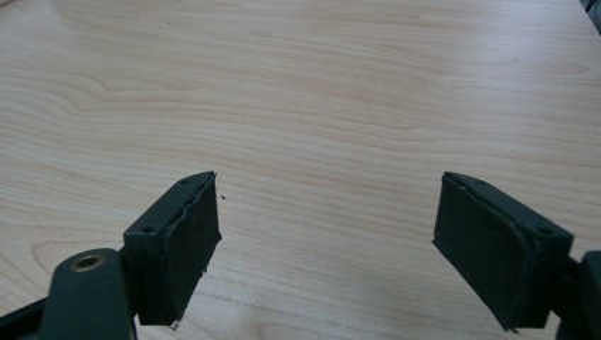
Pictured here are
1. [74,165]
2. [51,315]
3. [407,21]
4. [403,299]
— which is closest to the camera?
[51,315]

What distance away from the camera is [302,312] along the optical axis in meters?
0.118

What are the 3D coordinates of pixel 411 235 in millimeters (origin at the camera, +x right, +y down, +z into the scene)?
(50, 29, 136)

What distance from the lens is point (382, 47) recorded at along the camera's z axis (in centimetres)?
24.2

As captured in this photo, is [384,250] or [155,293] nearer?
[155,293]

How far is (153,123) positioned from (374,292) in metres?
0.164

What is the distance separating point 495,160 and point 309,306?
123 mm

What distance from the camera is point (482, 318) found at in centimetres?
11.3

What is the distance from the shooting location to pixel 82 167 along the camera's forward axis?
0.175 meters

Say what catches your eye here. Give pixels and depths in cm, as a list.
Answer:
- table (319,92): 20.8 cm

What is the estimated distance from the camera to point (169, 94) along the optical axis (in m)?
0.218

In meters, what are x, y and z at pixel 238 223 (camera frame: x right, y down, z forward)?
(-0.029, 0.025, 0.146)

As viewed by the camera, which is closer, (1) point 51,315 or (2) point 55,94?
(1) point 51,315

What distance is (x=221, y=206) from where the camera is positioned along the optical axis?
15.3 centimetres

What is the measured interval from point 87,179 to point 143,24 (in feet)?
0.641

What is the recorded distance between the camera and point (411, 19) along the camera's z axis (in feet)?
0.890

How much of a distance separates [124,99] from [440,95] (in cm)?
21.6

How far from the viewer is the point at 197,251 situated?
0.085 m
